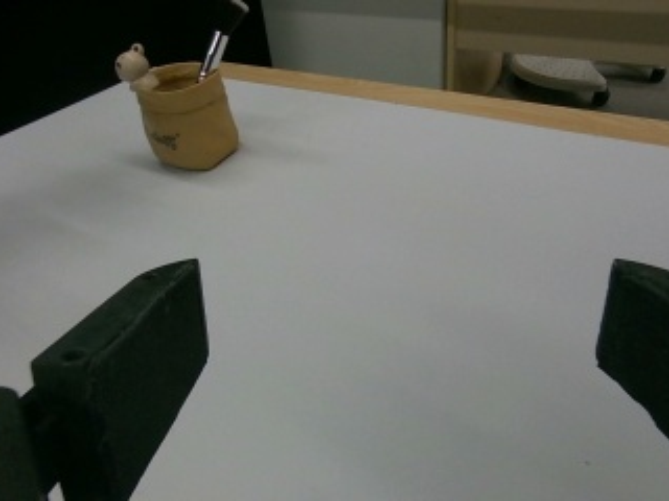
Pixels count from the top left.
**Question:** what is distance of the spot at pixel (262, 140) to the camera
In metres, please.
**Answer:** From where the picture was taken, the spot at pixel (262, 140) is about 0.460 m away.

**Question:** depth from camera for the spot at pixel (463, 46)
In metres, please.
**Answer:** Relative to the camera, the spot at pixel (463, 46) sits at a depth of 1.451 m.

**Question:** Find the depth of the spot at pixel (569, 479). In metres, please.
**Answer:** The z-distance from the camera to the spot at pixel (569, 479) is 0.185 m.

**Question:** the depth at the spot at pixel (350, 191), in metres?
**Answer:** The camera sees the spot at pixel (350, 191) at a depth of 0.371 m.

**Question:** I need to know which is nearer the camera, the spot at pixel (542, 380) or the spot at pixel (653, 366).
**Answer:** Of the spot at pixel (653, 366) and the spot at pixel (542, 380), the one nearer the lens is the spot at pixel (653, 366).

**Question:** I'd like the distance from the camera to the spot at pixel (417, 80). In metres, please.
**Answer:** The scene depth at the spot at pixel (417, 80) is 1.578 m.

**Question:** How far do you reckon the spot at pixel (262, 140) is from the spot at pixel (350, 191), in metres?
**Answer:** A string stretched from the spot at pixel (262, 140) to the spot at pixel (350, 191) would measure 0.137 m.

